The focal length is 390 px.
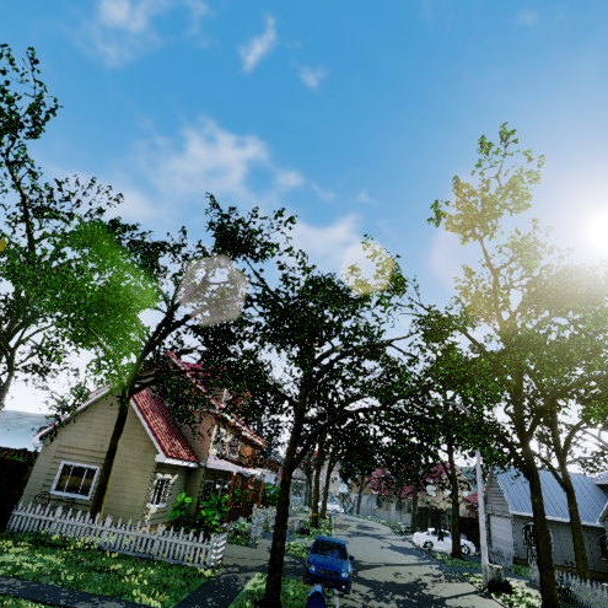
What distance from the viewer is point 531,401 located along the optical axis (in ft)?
84.9

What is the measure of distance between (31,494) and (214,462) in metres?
8.99

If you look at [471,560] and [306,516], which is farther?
[306,516]

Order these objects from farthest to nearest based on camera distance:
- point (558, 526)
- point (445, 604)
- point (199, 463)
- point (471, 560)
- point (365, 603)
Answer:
point (558, 526), point (471, 560), point (199, 463), point (445, 604), point (365, 603)

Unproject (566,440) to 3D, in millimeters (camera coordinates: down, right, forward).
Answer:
(7489, 14521, 22469)

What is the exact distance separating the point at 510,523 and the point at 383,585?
18786 mm

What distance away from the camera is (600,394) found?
1786cm

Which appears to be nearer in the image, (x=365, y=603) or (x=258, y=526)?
(x=365, y=603)

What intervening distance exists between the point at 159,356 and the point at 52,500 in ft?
25.9

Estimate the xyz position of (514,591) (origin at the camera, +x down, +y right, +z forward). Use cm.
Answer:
(1368, 1001, 1988)

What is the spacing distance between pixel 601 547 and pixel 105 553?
32788 mm

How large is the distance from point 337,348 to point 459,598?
11.6 metres

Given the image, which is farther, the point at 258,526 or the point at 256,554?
the point at 258,526

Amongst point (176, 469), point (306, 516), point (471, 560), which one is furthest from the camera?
point (306, 516)

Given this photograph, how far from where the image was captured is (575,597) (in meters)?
19.3

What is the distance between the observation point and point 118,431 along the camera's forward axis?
17.3 meters

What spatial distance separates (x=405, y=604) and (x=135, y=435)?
13.7 m

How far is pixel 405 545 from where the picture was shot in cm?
3305

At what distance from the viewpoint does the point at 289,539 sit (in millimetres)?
25477

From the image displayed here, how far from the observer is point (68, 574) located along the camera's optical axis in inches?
461

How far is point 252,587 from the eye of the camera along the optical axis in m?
13.5

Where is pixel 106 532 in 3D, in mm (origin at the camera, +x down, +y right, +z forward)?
(8218, -7173, 14746)

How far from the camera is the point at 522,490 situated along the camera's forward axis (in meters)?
31.8
